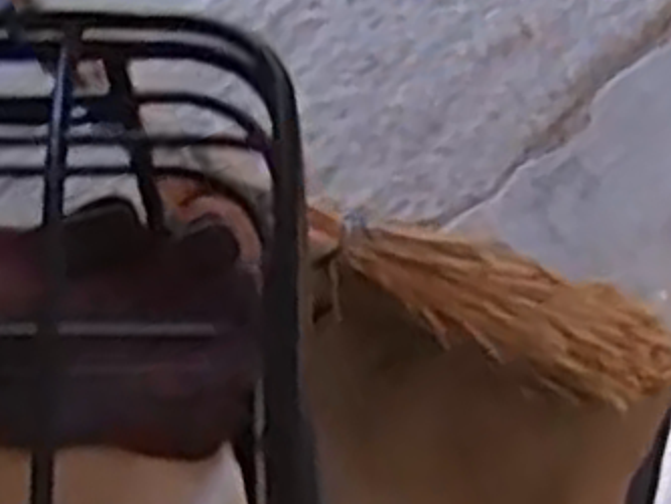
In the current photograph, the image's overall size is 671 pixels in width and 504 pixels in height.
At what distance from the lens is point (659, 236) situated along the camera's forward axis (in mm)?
1354

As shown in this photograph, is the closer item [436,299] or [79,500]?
[79,500]

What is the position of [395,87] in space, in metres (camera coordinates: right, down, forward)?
(0.060, -0.164, 1.409)

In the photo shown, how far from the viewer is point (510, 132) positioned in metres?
1.405

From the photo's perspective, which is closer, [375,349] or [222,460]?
[222,460]

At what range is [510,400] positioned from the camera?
131.1cm

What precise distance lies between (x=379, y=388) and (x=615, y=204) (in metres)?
0.297

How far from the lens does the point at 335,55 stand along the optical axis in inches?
55.68

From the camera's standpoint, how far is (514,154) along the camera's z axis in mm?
1399

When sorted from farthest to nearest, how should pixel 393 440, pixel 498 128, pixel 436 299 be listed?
pixel 498 128 > pixel 393 440 > pixel 436 299

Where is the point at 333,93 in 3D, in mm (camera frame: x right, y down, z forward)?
(-2, -156, 1392)

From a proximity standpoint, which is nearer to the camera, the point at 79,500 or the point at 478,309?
the point at 79,500

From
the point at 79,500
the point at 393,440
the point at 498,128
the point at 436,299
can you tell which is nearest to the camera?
the point at 79,500

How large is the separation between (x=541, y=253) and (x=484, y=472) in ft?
0.754

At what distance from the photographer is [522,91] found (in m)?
1.424

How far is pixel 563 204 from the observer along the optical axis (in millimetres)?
1379

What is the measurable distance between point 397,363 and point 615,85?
373mm

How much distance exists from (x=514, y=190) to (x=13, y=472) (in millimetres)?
795

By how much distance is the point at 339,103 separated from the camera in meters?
1.389

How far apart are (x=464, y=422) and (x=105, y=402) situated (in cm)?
64.6

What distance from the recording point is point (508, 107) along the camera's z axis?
4.635 feet

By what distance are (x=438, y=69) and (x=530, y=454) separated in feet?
1.307

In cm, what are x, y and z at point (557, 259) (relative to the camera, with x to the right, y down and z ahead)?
(21.3, 0.7, 136.5)
